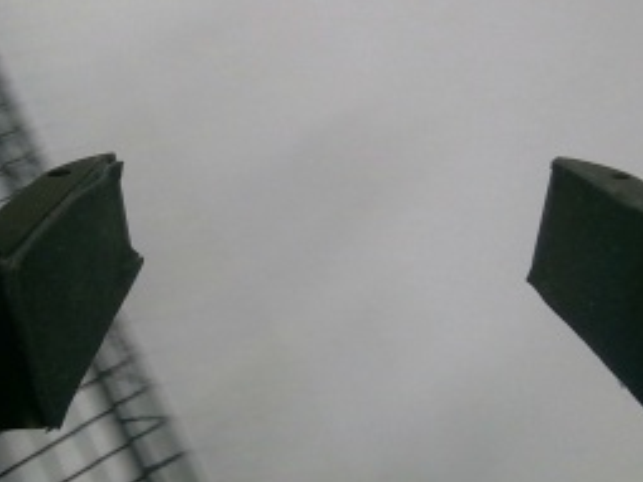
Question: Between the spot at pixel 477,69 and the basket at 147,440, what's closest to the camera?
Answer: the basket at 147,440

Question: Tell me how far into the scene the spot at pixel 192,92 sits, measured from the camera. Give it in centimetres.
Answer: roughly 22.8 centimetres

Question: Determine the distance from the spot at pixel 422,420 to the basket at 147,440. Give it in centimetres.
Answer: roughly 9.6 centimetres

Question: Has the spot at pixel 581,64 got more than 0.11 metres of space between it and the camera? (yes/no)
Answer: yes

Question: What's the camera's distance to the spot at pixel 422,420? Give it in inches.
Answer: roughly 7.7 inches

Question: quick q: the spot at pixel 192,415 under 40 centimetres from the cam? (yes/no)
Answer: yes

